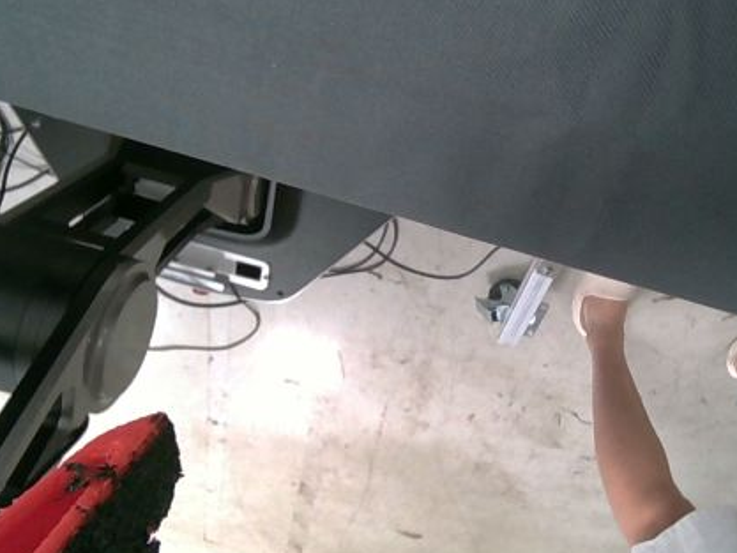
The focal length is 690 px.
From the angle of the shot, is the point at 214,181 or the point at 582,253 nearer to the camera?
the point at 582,253

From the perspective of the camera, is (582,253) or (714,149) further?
(582,253)

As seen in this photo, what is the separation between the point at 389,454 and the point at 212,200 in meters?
1.220

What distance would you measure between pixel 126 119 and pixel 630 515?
2.993 feet

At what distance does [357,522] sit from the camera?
83.36 inches

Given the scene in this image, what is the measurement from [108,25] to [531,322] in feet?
3.818

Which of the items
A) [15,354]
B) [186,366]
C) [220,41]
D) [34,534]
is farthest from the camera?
[186,366]

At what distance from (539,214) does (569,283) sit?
1212 mm

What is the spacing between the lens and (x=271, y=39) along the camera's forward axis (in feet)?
0.646

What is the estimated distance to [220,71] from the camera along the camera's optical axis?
0.678 ft

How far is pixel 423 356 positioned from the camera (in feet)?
5.239

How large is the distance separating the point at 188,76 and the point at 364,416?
63.96 inches

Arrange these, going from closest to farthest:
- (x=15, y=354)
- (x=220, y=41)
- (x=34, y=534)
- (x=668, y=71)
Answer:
(x=34, y=534), (x=668, y=71), (x=220, y=41), (x=15, y=354)

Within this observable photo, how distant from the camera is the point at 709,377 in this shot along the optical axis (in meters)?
1.493

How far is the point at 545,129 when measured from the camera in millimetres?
198

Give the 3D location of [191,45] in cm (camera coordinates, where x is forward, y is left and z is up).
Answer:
(20.2, 5.0, 6.7)

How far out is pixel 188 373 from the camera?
1799 millimetres

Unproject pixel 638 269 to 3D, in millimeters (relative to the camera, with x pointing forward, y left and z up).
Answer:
(223, -92, 2)

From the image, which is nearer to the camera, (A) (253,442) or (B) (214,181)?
(B) (214,181)

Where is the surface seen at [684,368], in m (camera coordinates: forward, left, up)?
(1.493, -0.724, -0.211)

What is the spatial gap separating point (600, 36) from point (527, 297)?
1102 mm

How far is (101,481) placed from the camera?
0.081 metres

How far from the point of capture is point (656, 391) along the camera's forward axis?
1553 millimetres
